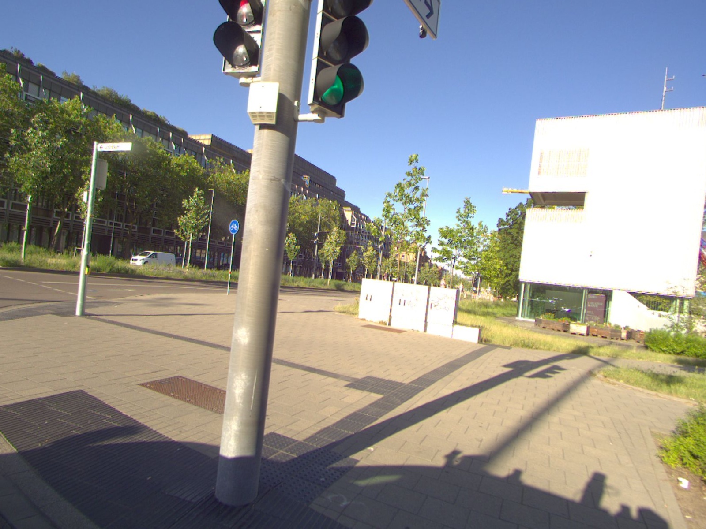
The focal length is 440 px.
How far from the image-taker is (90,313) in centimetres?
935

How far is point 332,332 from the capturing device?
434 inches

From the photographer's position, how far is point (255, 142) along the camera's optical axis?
2750 mm

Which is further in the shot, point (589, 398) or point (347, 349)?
point (347, 349)

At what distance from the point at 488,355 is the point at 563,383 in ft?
8.58

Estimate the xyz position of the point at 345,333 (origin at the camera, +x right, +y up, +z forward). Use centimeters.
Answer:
(-19, -169, 1095)

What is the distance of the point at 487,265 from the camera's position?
43.2 metres

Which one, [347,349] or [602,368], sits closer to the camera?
[347,349]

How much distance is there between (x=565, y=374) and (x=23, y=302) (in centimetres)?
1218

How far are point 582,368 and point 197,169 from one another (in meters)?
59.1

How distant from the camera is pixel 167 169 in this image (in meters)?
51.6

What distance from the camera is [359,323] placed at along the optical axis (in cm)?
1374

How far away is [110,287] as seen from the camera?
52.6 feet

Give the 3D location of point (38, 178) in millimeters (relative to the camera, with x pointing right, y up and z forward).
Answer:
(-13287, 3514, 17702)

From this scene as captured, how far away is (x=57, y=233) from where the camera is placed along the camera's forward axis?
48.7 metres

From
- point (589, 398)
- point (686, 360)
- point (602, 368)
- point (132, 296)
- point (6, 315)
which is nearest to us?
point (589, 398)

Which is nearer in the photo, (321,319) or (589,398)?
(589,398)

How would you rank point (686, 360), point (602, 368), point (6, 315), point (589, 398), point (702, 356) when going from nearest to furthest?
point (589, 398) < point (6, 315) < point (602, 368) < point (686, 360) < point (702, 356)

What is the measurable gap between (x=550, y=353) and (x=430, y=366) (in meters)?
6.75

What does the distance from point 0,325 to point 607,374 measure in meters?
11.2

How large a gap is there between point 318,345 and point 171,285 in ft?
47.6

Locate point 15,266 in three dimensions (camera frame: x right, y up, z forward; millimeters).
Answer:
(-13425, -61, 16544)

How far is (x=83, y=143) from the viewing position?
4635cm
